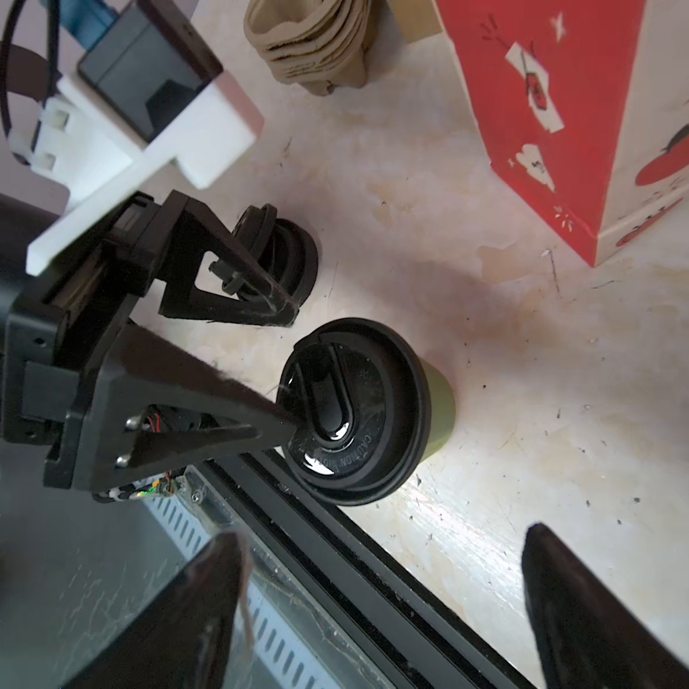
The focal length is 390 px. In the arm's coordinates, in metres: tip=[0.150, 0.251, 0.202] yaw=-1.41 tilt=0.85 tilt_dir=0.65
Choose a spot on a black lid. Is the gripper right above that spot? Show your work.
Black lid: at (355, 393)
Spot straight below the gripper: (511, 475)
Offset right in the picture ≈ -0.047 m
Offset up in the picture ≈ 0.043 m
Picture right, in the arm's axes = (cos(yaw), sin(yaw)) = (cos(-1.41), sin(-1.41)) = (0.160, -0.987)
Picture up, in the arm's axes = (-sin(yaw), cos(yaw)) = (0.987, 0.160)
Move = offset right × picture right + offset up × picture up = -0.047 × (0.160, -0.987) + 0.043 × (0.987, 0.160) = (0.035, 0.053) m
New position = tip + move = (0.150, 0.251) + (0.035, 0.053) = (0.185, 0.304) m
Length of the move = √(0.035² + 0.053²) = 0.064 m
Lined up (within 0.02 m)? 0.064 ≥ 0.02, so no
